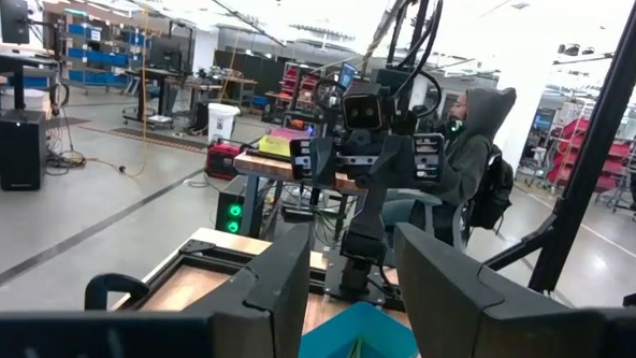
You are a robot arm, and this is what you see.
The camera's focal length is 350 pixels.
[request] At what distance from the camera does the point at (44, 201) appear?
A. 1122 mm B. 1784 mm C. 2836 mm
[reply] C. 2836 mm
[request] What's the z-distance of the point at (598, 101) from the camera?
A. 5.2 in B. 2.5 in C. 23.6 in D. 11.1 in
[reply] C. 23.6 in
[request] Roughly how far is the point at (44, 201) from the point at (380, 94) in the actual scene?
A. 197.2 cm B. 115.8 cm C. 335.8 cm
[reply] C. 335.8 cm
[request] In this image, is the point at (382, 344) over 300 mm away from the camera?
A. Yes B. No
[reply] A. Yes
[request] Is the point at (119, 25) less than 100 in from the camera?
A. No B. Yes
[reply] A. No
